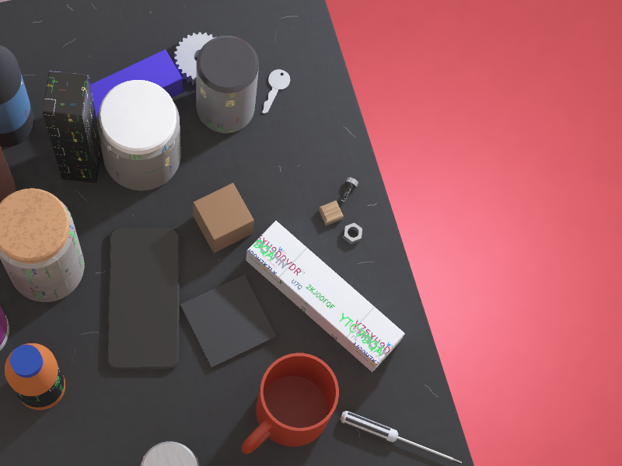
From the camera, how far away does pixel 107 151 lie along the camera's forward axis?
4.563 ft

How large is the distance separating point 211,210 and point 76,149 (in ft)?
0.52

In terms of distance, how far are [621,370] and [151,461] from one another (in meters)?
1.15

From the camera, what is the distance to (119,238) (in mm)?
1447

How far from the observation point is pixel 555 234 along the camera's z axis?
2280 millimetres

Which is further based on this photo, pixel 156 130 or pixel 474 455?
pixel 474 455

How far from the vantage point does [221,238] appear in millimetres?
1422

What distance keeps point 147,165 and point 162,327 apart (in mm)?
175

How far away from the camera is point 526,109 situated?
2.35m

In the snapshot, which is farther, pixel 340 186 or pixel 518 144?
pixel 518 144

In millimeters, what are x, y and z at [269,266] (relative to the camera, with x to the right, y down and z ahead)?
(-44, 36, 1417)

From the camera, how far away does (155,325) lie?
4.661 ft

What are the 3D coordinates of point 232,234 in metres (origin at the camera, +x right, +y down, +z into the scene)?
(-0.084, 0.001, 1.429)

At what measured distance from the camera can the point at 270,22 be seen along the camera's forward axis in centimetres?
155.0

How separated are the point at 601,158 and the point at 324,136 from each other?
95.7 centimetres

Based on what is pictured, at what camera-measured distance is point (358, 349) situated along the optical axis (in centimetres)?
140.1

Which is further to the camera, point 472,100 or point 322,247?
point 472,100

